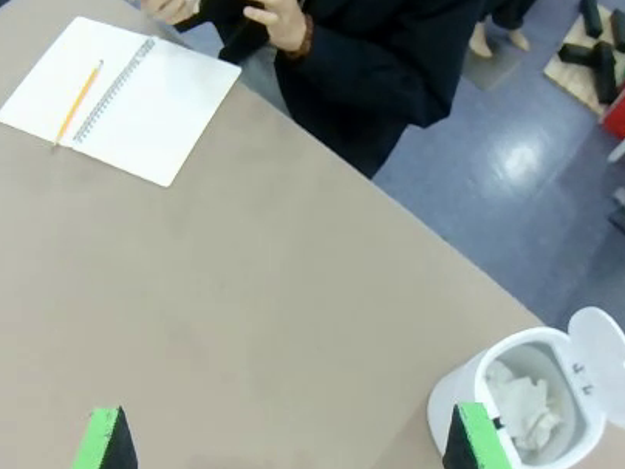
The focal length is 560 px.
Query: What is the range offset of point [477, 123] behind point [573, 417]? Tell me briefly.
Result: The gap is 1423 mm.
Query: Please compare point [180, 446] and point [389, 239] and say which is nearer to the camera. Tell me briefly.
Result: Point [180, 446], I think.
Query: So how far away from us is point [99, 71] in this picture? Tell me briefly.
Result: 721 mm from the camera.
